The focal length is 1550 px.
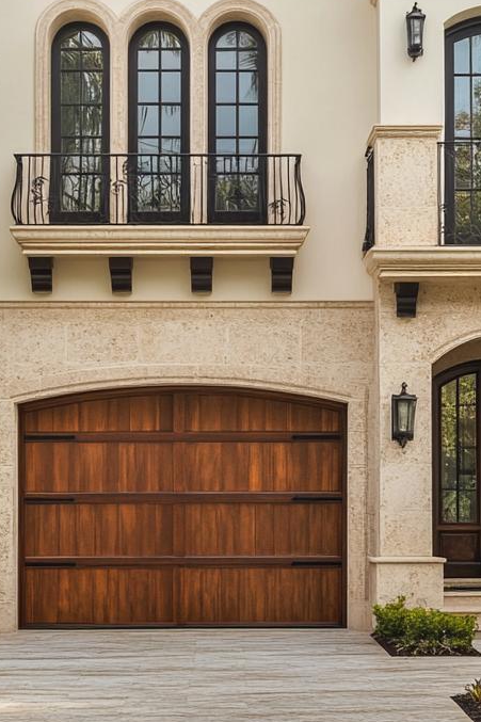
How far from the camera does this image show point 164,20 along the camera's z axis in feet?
57.1

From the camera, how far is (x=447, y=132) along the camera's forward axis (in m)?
17.0

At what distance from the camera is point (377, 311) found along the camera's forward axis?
55.2 ft

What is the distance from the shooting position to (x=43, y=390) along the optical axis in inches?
677

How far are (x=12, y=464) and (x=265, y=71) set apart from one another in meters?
5.17

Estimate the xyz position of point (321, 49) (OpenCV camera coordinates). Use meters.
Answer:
(0.91, -3.49, 17.22)

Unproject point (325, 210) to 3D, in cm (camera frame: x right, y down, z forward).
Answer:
(95, -167, 1721)

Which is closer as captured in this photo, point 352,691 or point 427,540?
point 352,691

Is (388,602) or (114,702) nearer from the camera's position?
(114,702)

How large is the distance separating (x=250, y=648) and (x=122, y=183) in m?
5.12

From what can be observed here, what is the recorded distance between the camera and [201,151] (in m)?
17.1

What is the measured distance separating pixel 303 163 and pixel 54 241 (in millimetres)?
2885

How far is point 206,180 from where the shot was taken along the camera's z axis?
1700cm

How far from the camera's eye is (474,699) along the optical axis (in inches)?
474

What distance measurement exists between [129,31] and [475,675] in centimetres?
799

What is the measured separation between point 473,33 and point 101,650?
7.69 metres

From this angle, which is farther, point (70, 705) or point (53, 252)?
point (53, 252)

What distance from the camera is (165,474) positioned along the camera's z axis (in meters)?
17.5

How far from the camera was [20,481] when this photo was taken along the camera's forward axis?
17444 mm

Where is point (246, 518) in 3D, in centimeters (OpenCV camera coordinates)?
(7, 174, 1745)

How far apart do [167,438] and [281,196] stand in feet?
9.74
